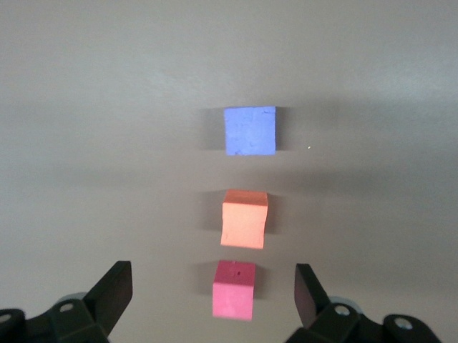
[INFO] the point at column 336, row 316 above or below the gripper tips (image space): Below
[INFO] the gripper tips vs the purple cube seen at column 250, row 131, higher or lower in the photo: Lower
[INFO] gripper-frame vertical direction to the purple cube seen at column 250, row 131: Up
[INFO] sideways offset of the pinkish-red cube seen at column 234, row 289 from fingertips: 14 mm right
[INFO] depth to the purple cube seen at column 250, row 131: 340 mm
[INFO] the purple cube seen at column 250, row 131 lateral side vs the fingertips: Right
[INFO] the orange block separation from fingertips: 209 mm
